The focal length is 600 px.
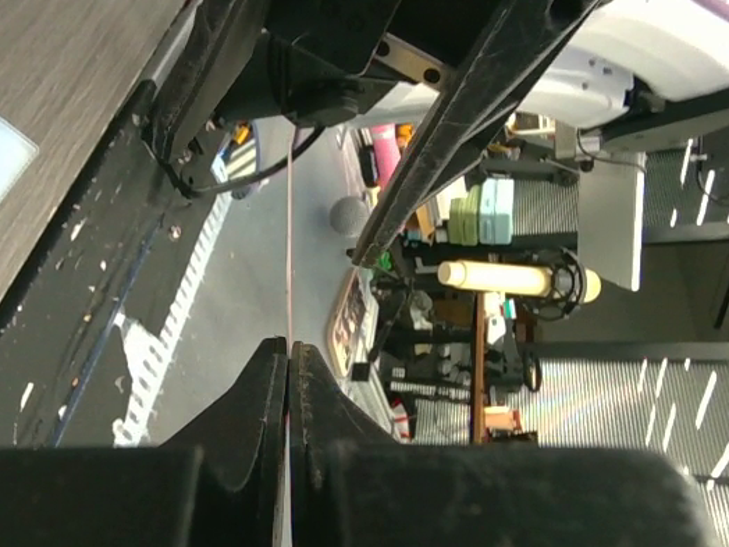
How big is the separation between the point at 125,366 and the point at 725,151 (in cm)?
88.8

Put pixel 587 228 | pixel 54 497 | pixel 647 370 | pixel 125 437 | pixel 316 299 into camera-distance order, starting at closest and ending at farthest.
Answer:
pixel 54 497 < pixel 125 437 < pixel 316 299 < pixel 587 228 < pixel 647 370

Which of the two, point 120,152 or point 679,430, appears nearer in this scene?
point 120,152

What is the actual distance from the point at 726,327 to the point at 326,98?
16.604 ft

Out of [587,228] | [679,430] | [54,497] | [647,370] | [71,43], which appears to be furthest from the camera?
[647,370]

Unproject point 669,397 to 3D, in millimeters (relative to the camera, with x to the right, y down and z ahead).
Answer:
(2029, 831, 4273)

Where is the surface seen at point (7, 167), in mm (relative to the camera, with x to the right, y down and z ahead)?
(-144, -43, 228)

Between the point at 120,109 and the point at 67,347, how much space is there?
161mm

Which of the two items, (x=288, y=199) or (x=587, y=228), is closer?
(x=288, y=199)

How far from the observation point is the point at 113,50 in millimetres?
356

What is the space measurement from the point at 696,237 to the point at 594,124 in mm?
5301

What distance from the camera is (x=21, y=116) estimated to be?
0.282m

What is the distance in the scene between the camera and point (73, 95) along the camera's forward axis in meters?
0.320

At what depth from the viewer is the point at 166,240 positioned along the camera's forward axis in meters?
0.398

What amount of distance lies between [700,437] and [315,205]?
4157mm

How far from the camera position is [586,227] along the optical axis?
109.6 centimetres

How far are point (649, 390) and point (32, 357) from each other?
181.44 inches

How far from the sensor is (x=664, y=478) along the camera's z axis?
0.035m

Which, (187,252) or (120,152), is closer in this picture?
(120,152)

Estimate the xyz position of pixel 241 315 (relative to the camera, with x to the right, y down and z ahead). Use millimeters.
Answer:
(-106, 36, 504)

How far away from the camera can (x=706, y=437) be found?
405.5cm

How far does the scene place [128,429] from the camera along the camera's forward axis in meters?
0.350

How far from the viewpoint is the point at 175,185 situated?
41.1cm
